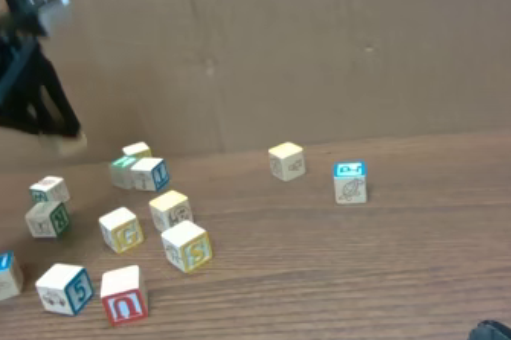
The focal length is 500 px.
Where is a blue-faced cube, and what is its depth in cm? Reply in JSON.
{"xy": [350, 171], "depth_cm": 47.9}
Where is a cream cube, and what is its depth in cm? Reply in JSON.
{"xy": [286, 154], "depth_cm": 54.3}
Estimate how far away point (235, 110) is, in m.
0.635
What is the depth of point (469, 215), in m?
0.431
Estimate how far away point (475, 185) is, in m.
0.476
